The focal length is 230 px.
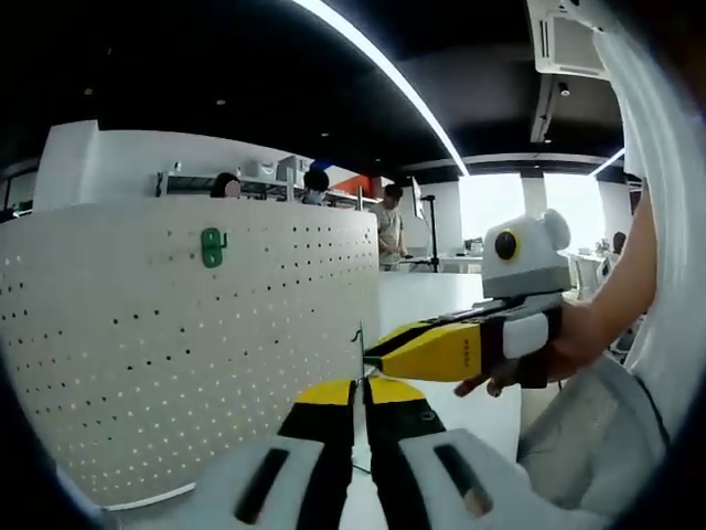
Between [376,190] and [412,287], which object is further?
[376,190]

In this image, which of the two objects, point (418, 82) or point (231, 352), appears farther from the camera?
point (418, 82)

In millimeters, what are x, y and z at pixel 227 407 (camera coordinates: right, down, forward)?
(-168, 181, 231)

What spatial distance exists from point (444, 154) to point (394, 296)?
14.256 feet

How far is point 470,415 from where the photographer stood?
32.5 centimetres

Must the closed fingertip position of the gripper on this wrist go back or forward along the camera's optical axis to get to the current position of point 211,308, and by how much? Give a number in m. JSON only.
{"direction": "forward", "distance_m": 0.103}

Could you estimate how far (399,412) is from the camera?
0.07 metres

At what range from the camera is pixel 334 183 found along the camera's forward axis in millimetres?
4192

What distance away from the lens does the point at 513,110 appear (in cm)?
236.4

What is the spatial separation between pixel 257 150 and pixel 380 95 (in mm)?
1791

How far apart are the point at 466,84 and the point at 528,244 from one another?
128.50 inches

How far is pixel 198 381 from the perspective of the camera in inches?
8.03

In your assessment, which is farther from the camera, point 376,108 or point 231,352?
point 376,108

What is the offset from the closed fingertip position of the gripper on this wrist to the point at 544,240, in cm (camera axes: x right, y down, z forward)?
(14.3, -7.2, 0.7)

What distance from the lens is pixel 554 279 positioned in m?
0.12

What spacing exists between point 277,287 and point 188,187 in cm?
248.2

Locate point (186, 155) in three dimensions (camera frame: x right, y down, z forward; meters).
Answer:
(-1.942, -1.313, 1.913)

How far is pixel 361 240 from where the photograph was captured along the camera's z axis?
1.561 feet

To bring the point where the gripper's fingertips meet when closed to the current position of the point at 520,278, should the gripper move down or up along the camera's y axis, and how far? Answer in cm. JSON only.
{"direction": "up", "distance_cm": 4.3}

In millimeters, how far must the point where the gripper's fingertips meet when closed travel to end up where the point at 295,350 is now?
241

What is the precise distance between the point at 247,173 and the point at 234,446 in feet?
10.03

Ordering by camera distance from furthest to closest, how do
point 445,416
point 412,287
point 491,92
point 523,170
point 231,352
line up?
point 523,170 > point 491,92 > point 412,287 > point 445,416 > point 231,352

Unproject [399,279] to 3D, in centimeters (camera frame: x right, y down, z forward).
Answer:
(33.6, 7.9, 177.1)

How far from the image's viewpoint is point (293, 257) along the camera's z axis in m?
0.33

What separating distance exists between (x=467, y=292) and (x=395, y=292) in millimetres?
432

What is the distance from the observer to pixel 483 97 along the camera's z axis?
2.23 meters

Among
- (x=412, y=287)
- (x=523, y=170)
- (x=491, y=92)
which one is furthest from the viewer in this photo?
(x=523, y=170)
